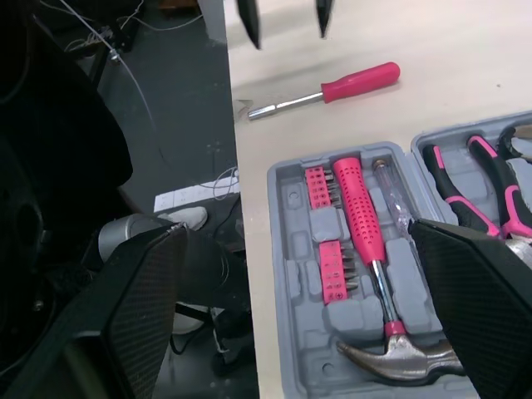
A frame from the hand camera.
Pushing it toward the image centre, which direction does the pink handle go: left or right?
left
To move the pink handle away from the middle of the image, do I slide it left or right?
right
